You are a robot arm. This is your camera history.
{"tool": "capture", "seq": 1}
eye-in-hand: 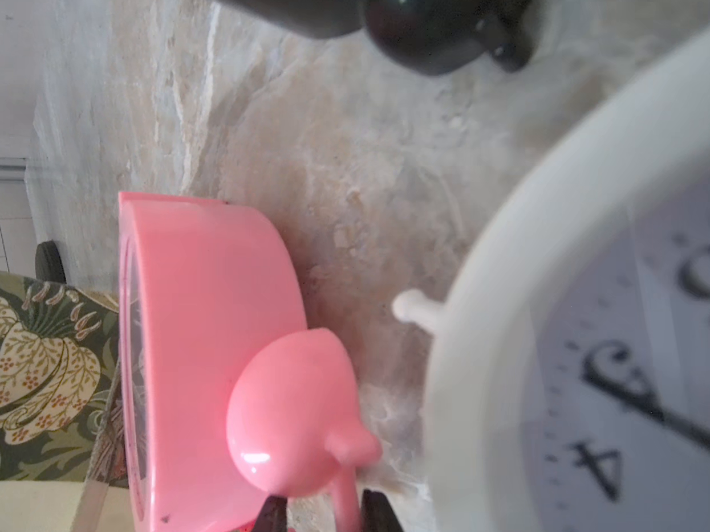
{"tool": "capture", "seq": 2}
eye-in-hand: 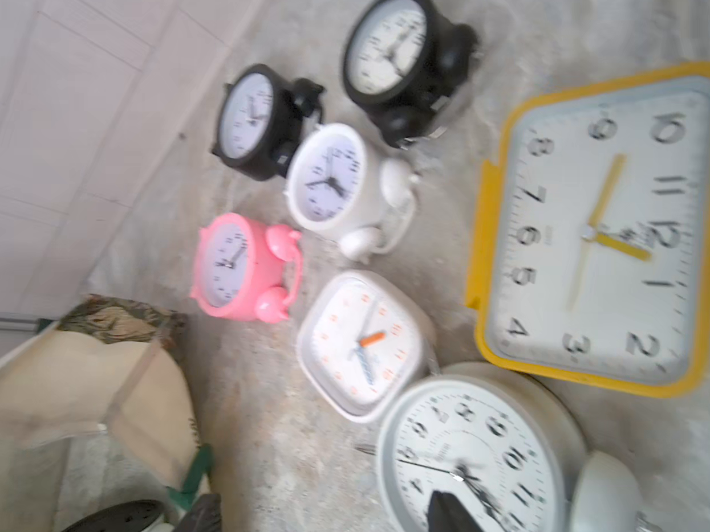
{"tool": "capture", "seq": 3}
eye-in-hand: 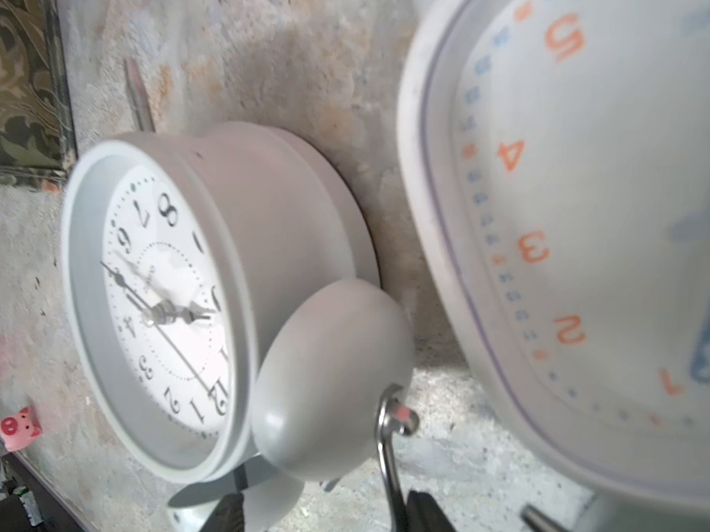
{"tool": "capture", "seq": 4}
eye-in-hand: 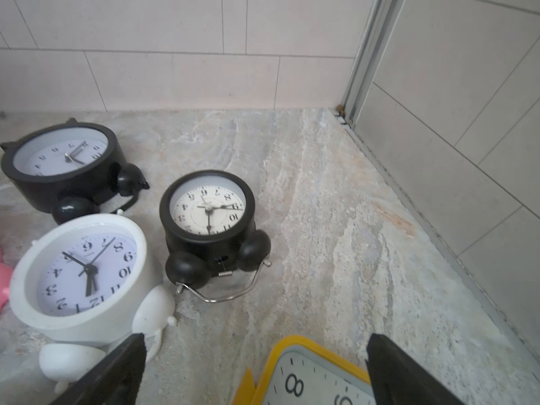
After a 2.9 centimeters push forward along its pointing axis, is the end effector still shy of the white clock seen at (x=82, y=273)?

yep

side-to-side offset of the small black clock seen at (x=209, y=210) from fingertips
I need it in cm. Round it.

Something like 4 centimeters left.

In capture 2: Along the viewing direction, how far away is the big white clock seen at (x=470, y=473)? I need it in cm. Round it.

Looks like 22 centimeters.

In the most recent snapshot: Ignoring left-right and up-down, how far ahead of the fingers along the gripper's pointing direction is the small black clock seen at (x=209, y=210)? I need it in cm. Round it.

Looks like 12 centimeters.

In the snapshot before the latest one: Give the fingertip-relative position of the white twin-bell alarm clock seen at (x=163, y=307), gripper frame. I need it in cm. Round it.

The white twin-bell alarm clock seen at (x=163, y=307) is 6 centimeters left, 2 centimeters up and 5 centimeters forward.

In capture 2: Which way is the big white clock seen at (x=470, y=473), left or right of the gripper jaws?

Confirmed: right.

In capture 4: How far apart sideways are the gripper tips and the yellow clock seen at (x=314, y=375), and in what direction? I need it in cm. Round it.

It's 4 centimeters right.

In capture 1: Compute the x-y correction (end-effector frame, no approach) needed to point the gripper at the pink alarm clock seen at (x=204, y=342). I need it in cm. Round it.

Correction is 3 centimeters left and 3 centimeters up.

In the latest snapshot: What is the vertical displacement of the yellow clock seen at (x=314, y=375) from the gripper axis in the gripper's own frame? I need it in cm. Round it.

Shift 8 centimeters down to line up.

